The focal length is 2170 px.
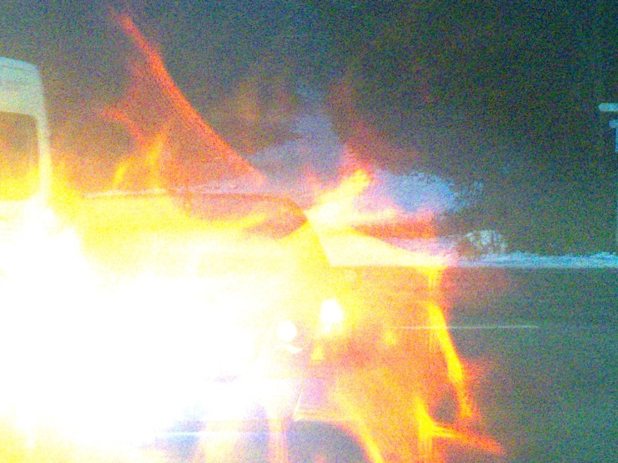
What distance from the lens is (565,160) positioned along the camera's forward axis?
55.0 m

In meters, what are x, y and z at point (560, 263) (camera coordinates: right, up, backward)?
(4.59, -0.57, -39.74)

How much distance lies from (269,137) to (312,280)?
2.13 ft

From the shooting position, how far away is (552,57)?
175 feet

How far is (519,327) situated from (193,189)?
13.0 m

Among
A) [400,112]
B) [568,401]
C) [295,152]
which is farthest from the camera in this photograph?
[400,112]

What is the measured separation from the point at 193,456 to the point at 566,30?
44185 millimetres

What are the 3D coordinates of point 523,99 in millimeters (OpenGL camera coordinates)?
(5571, 3411, -56604)

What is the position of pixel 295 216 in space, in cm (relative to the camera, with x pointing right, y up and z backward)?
(-6, 7, -988)

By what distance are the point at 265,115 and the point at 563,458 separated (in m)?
3.86

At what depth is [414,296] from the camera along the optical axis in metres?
9.43

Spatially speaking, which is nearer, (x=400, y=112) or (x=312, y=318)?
(x=312, y=318)

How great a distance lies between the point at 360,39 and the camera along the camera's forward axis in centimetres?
5703

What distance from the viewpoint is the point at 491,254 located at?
40945 mm

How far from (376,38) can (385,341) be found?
47512 mm

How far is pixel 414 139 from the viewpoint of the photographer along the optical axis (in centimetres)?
5444

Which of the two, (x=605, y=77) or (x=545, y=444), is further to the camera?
(x=605, y=77)

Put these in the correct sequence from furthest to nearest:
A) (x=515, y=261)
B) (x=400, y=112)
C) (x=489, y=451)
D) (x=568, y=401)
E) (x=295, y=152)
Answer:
(x=400, y=112) → (x=515, y=261) → (x=568, y=401) → (x=489, y=451) → (x=295, y=152)

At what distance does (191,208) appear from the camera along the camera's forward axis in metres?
9.59

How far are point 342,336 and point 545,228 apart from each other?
104 ft

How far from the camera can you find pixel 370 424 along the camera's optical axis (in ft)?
31.4

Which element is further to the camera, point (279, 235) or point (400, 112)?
point (400, 112)

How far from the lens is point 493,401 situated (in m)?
15.3
